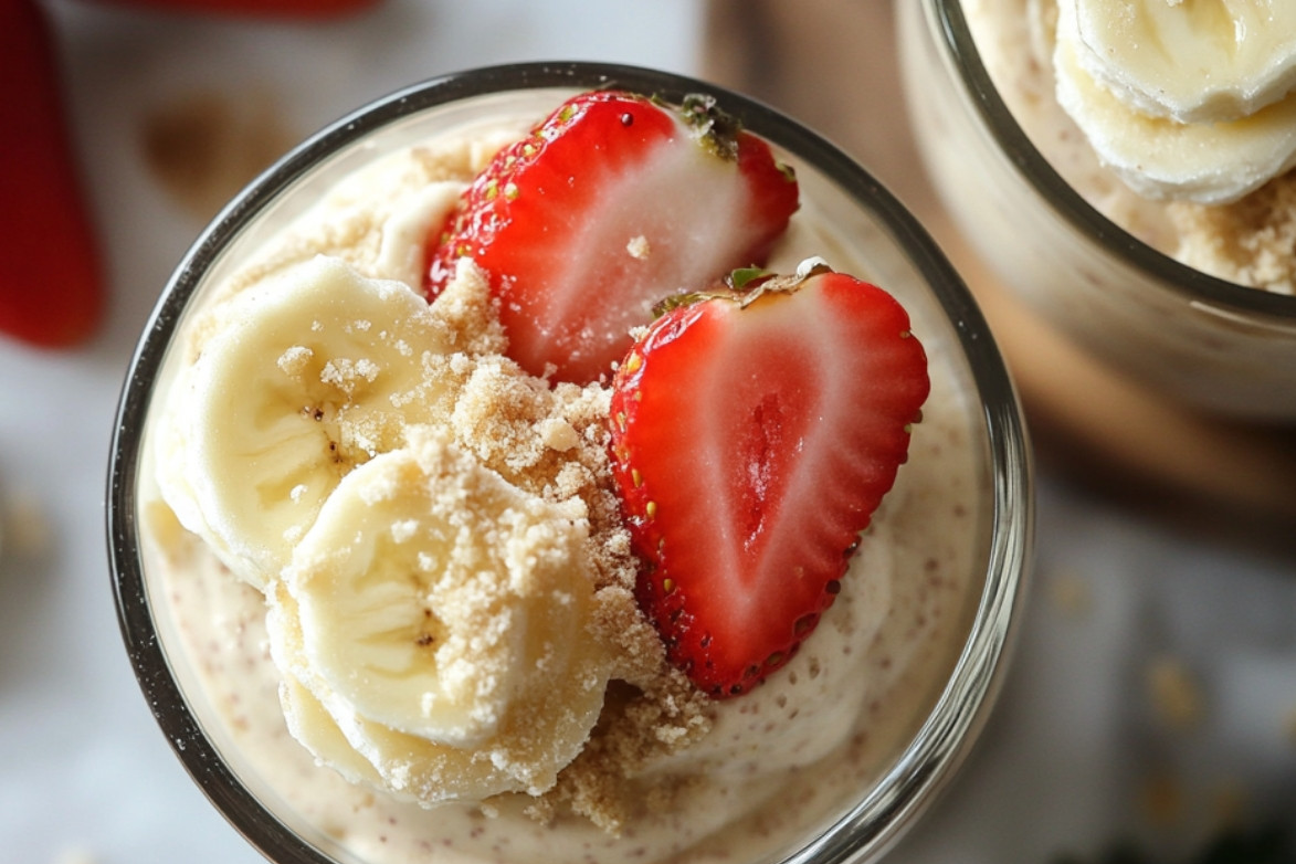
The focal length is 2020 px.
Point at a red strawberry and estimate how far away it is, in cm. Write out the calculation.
Pixel: (760, 462)
Edge pixels: (692, 678), (820, 266)
Apparent size = sqrt((820 - 692)**2 + (678 - 266)**2) = 431 px
Actual size ~ 3.9 cm
Distance = focal length * actual size / apparent size = 2020 * 3.9 / 431 = 18.3 cm
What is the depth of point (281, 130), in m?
0.262
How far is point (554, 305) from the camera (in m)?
0.190
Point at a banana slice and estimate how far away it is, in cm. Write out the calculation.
Pixel: (441, 628)
Edge pixels: (367, 462), (516, 788)
Apparent size = sqrt((516 - 367)**2 + (788 - 462)**2) = 358 px
Actual size ~ 3.1 cm
Distance = focal length * actual size / apparent size = 2020 * 3.1 / 358 = 17.5 cm
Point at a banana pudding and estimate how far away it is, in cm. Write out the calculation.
Pixel: (568, 537)
Edge pixels: (137, 485), (1013, 567)
Apparent size = sqrt((1013 - 137)**2 + (567 - 485)**2) = 880 px
Actual size ~ 8.1 cm
Distance = focal length * actual size / apparent size = 2020 * 8.1 / 880 = 18.6 cm
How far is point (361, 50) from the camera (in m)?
0.263
